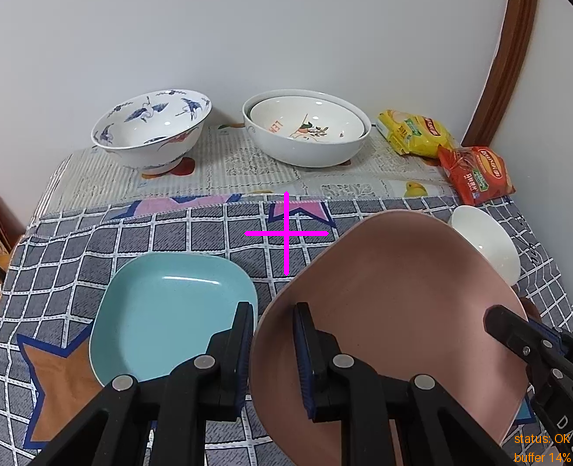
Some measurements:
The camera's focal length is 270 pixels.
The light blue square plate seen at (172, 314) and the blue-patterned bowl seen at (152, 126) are 33 cm apart.
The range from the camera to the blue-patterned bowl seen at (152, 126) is 39 cm.
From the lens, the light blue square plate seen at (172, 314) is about 22 cm away.
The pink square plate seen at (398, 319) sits 14 cm from the camera.
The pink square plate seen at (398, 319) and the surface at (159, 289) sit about 21 cm from each other.
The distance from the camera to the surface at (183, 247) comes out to 27 cm.
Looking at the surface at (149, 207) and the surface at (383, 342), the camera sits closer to the surface at (383, 342).
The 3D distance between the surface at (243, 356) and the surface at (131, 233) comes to 25 cm.
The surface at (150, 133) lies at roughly 38 cm from the camera.
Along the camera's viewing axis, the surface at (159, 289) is 23 cm out.
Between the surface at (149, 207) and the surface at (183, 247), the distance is 8 cm.
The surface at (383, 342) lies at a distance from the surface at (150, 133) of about 44 cm.
